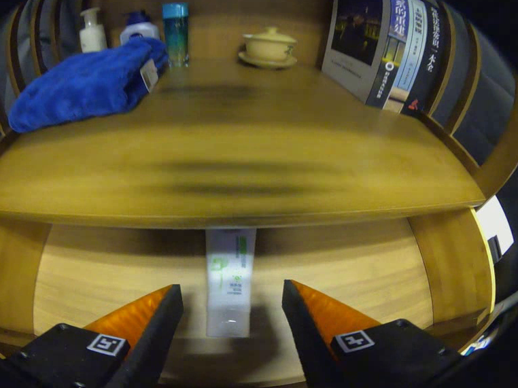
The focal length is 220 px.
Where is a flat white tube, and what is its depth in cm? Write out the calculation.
Position in the image: (231, 280)
Edge pixels: (207, 283), (251, 283)
Size in the image = 251 - 207 = 44 px
Actual size ≈ 3.9 cm
Depth = focal length * actual size / size in the image = 220 * 3.9 / 44 = 19.5 cm
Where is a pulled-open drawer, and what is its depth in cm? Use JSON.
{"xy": [98, 268], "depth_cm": 20.6}
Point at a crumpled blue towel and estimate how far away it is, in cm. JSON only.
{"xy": [88, 83], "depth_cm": 14.3}
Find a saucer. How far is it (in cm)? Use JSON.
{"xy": [268, 63], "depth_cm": 26.5}
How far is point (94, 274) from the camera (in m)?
0.201
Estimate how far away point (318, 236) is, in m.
0.245
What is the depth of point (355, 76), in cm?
22.5
